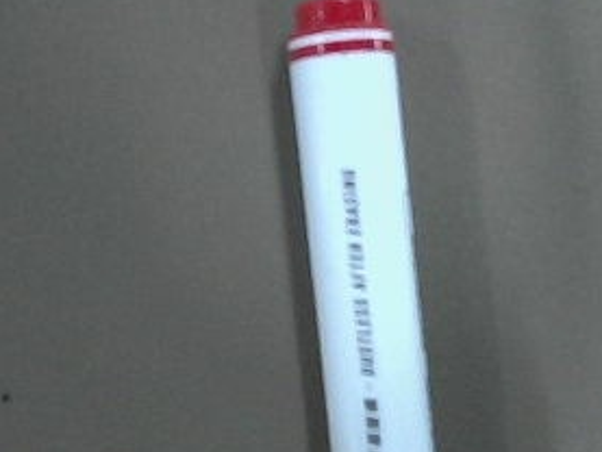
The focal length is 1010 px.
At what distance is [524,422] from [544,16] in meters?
0.064

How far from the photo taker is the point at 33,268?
15.9 cm

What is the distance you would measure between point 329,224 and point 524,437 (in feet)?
0.155

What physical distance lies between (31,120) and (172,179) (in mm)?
24

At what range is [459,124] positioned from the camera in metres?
0.157

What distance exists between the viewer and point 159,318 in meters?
0.159

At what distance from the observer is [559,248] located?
0.514 feet

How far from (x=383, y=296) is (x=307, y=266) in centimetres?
1.9

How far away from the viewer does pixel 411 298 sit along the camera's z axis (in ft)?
0.476

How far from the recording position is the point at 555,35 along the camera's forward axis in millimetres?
155

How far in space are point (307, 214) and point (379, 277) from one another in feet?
0.047

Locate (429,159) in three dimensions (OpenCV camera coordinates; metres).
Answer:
(0.020, -0.010, 0.157)

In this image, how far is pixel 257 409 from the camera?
15.9cm

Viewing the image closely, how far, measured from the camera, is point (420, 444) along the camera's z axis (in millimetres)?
144

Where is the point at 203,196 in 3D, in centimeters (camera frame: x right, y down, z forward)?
(-1.5, -0.5, 15.8)

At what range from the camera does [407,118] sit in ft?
0.514

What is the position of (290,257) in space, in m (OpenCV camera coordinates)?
(-0.002, 0.005, 0.158)

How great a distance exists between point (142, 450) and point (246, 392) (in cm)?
1.8
